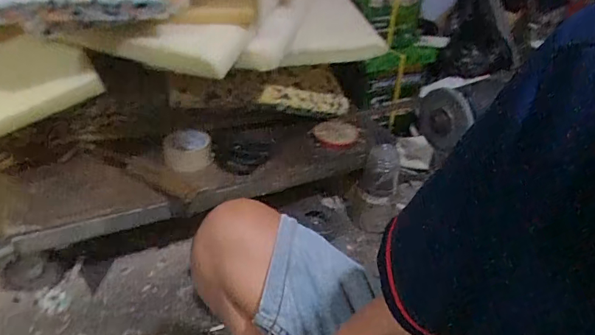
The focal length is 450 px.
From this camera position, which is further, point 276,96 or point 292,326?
point 276,96

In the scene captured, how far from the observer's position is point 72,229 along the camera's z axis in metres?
0.790

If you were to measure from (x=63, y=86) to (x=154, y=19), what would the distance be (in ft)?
0.817

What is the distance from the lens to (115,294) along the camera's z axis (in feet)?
2.904

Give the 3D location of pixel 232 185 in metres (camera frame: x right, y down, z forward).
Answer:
(-0.134, 0.037, 0.933)

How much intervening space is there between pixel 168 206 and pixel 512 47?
123.8cm

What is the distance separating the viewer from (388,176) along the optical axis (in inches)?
40.35

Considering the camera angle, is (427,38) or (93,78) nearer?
(93,78)

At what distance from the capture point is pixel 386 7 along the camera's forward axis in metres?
1.263

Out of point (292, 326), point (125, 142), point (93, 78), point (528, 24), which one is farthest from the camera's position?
point (528, 24)

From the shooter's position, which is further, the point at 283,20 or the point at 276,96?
the point at 276,96

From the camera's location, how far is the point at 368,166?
108.1cm

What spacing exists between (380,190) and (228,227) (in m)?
0.615

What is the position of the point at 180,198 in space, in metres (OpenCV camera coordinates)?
(-0.228, 0.060, 0.880)

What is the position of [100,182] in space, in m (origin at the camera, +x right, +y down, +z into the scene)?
(-0.385, 0.029, 0.878)

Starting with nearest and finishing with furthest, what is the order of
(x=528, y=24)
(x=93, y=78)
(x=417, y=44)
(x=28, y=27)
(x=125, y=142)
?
(x=28, y=27)
(x=93, y=78)
(x=125, y=142)
(x=417, y=44)
(x=528, y=24)

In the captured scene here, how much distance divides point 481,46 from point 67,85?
1342 millimetres

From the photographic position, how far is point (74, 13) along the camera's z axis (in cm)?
64.2

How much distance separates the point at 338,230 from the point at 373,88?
0.441m

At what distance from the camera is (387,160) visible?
1.014 m

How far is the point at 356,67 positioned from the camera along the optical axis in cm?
119.6

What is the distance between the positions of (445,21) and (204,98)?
1.133 metres

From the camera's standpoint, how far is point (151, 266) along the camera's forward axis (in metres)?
0.945
